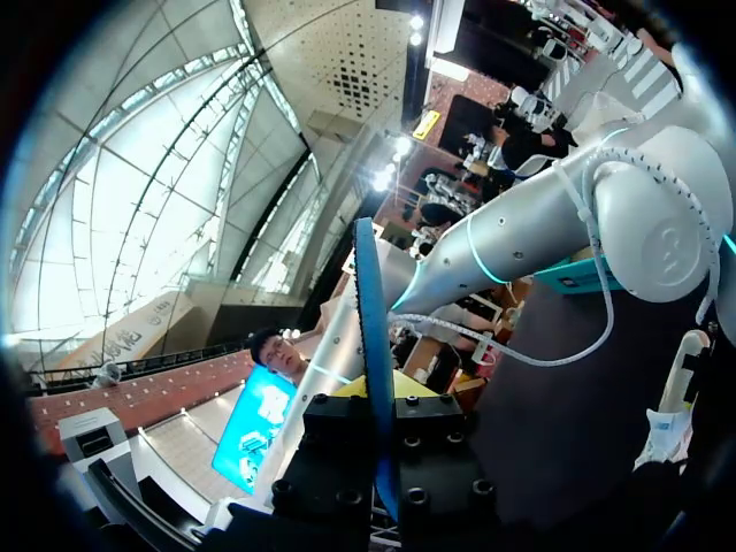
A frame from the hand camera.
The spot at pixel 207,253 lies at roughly 3.977 meters from the camera.
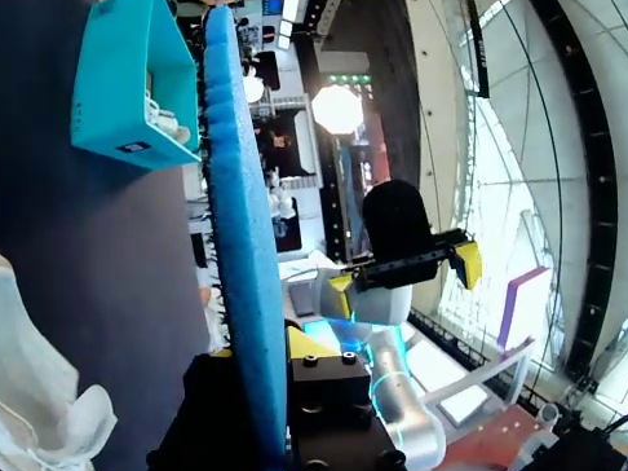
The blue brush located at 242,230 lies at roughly 0.049 meters from the camera.
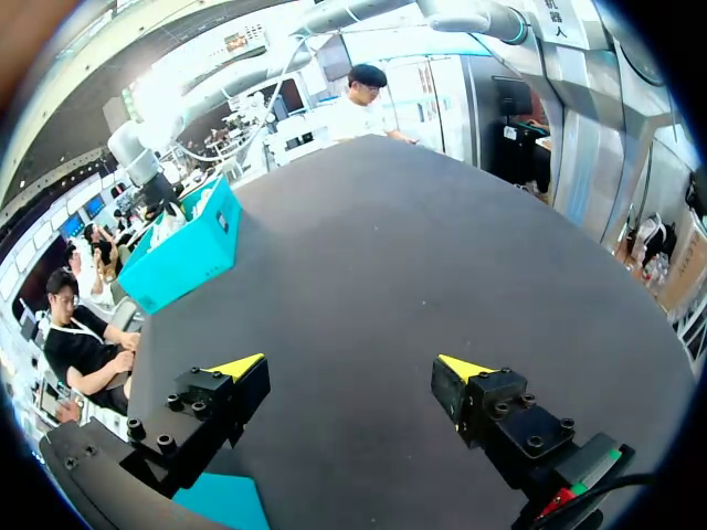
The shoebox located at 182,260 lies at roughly 0.402 meters from the camera.
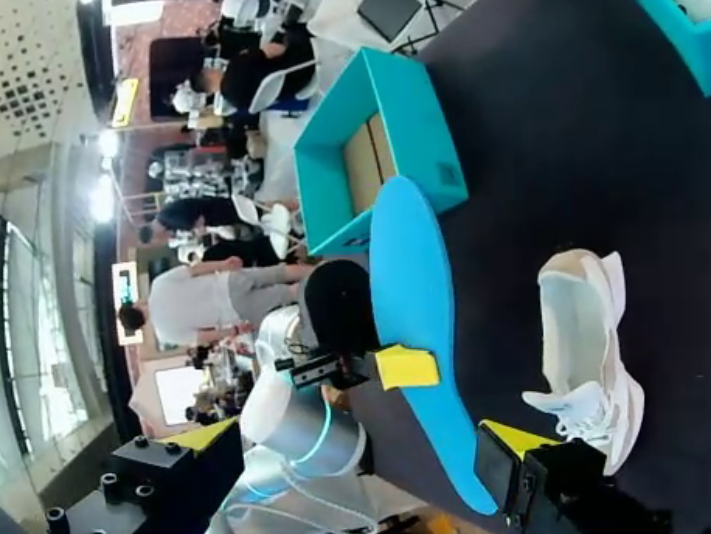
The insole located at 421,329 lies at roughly 0.201 meters from the camera.
